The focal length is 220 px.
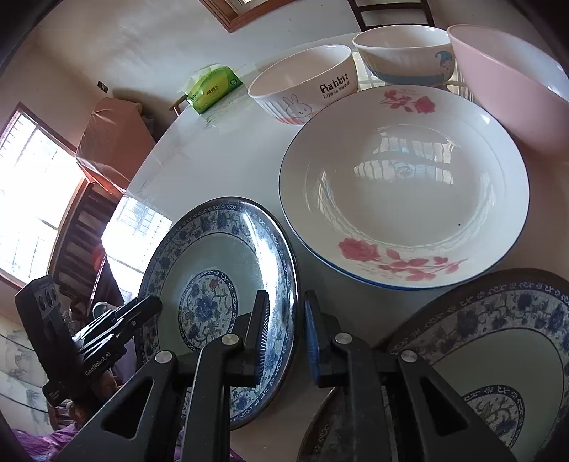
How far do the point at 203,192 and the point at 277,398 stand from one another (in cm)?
23.5

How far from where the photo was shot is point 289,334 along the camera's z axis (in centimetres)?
10.6

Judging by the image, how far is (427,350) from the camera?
7.4 centimetres

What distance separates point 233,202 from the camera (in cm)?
16.8

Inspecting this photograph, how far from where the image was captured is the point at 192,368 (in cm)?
6.5

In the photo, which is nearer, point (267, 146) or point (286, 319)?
point (286, 319)

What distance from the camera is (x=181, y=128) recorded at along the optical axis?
1.632 ft

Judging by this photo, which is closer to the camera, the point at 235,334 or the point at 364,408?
the point at 364,408

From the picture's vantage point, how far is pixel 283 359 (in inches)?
3.95

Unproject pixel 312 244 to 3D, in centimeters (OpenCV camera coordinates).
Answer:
(1.5, 0.2, 11.5)

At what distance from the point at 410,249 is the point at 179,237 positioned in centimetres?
20.3

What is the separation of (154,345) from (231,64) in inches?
59.30

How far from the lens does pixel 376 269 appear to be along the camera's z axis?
99 millimetres

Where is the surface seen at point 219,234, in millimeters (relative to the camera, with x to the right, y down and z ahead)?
(-55, -6, 183)

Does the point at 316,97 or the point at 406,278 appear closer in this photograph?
the point at 406,278

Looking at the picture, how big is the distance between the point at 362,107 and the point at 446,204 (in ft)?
0.345

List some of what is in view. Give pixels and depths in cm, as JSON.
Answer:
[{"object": "rose-printed plate", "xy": [405, 185], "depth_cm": 13.0}]

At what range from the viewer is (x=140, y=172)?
53.9cm
